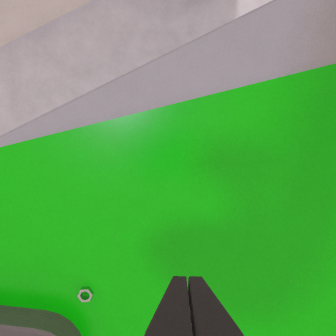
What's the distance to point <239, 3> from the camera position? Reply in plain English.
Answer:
Point <239, 3> appears at a camera distance of 1.155 metres.
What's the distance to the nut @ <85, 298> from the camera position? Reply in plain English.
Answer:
The nut @ <85, 298> appears at a camera distance of 0.375 metres.
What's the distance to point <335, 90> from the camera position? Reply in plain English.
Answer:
Point <335, 90> appears at a camera distance of 0.356 metres.
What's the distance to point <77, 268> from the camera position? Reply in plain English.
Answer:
Point <77, 268> appears at a camera distance of 0.374 metres.
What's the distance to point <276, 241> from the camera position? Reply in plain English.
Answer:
Point <276, 241> appears at a camera distance of 0.376 metres.
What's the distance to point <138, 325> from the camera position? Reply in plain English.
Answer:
Point <138, 325> appears at a camera distance of 0.385 metres.
